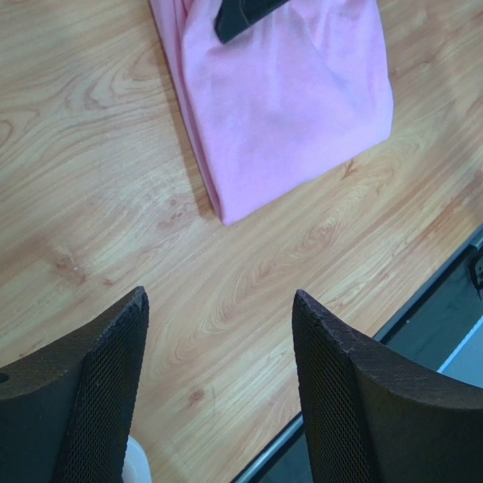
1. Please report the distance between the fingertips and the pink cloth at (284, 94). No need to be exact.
25 centimeters
